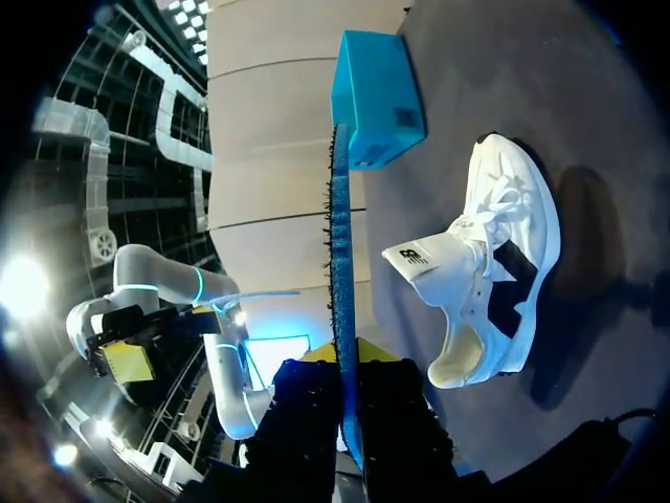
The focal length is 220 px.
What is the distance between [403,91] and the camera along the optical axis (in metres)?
0.345

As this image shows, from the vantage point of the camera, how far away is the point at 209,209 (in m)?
1.560

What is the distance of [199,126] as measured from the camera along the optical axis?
402.7cm

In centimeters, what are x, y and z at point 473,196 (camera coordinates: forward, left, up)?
(19.6, -12.8, 6.3)

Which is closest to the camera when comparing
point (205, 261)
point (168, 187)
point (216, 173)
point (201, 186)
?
point (216, 173)

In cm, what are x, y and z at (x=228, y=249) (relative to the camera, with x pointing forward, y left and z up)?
(170.8, 104.9, 6.7)

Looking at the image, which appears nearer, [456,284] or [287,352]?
[456,284]

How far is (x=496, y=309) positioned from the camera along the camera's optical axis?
0.169 metres

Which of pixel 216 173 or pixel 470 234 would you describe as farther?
pixel 216 173

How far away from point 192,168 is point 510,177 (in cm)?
617.3

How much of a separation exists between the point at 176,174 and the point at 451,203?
5.758 meters

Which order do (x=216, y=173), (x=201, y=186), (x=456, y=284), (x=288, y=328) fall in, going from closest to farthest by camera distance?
1. (x=456, y=284)
2. (x=216, y=173)
3. (x=288, y=328)
4. (x=201, y=186)

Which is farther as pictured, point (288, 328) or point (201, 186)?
point (201, 186)

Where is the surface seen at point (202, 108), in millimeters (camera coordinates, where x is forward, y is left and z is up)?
(3793, 3849, 3898)

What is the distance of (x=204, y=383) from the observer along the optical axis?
4.154 metres

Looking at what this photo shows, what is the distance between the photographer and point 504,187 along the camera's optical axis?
0.152 metres

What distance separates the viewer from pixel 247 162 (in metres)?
1.610

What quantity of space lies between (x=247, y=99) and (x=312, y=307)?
6.730ft

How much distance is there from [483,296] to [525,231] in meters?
0.074

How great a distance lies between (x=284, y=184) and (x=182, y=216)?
4486mm

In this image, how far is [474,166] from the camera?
20.0 centimetres

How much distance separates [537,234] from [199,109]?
22.020 feet

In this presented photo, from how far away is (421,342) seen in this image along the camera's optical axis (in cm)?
52.6
